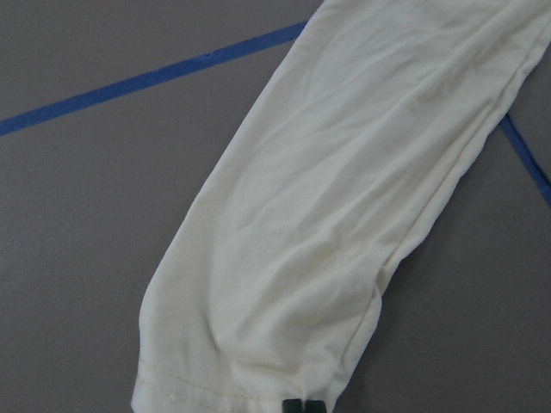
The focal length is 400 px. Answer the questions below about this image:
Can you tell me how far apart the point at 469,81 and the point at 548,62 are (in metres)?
0.049

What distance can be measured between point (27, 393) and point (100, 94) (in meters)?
0.157

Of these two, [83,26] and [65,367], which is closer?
[65,367]

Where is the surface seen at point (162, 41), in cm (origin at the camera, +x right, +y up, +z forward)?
(-6.7, 9.9, 23.7)

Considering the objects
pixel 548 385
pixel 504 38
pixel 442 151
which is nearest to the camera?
pixel 548 385

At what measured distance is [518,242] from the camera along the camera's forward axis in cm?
19.1

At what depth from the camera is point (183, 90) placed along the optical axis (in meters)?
0.226

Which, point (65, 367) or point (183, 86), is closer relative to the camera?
point (65, 367)

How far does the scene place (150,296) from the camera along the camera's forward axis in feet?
0.610

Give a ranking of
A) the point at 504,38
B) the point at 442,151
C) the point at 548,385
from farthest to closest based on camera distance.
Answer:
the point at 504,38 → the point at 442,151 → the point at 548,385

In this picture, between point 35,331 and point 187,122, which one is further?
point 187,122

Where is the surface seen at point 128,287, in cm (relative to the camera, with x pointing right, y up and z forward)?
(-7.1, -3.8, 19.3)

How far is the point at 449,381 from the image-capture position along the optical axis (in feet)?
0.571

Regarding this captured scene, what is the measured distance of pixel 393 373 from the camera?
176 mm

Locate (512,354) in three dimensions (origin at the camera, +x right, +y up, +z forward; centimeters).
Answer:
(10.5, -6.4, 17.6)

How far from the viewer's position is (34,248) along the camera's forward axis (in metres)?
0.201

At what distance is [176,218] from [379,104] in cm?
12.3

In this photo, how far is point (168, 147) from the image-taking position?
0.215 meters

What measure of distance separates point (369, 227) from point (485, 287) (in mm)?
59

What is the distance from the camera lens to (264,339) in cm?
17.2

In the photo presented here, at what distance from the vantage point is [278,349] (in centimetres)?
17.1

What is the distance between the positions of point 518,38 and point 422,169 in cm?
10.2

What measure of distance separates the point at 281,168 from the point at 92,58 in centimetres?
13.4
